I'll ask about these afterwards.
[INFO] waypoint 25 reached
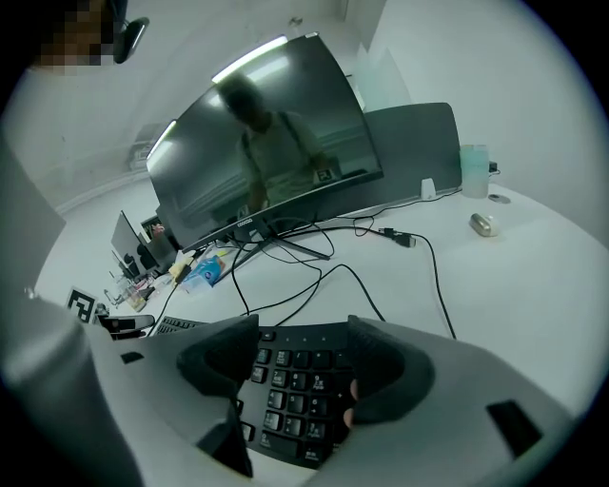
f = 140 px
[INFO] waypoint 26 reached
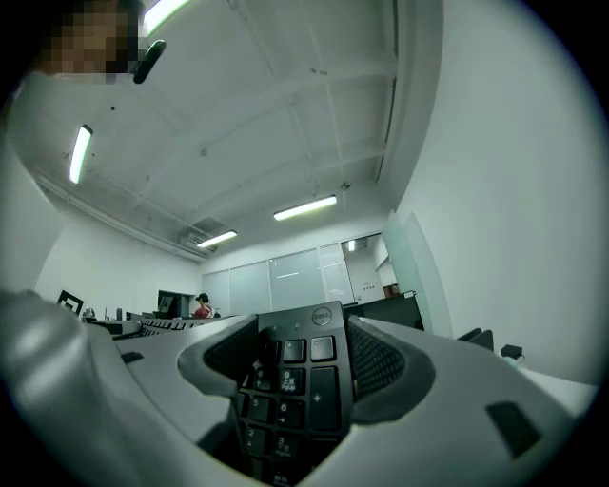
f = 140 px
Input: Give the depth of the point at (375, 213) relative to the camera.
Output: 285.6 centimeters.
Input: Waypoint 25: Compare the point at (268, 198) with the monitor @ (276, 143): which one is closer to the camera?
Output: The monitor @ (276, 143).
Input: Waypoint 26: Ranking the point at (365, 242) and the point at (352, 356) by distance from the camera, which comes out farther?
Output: The point at (365, 242).
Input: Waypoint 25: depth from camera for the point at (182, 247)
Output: 39.3 centimeters.
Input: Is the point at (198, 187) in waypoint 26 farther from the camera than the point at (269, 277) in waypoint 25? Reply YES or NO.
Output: YES.
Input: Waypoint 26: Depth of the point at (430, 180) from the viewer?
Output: 126.5 centimeters.
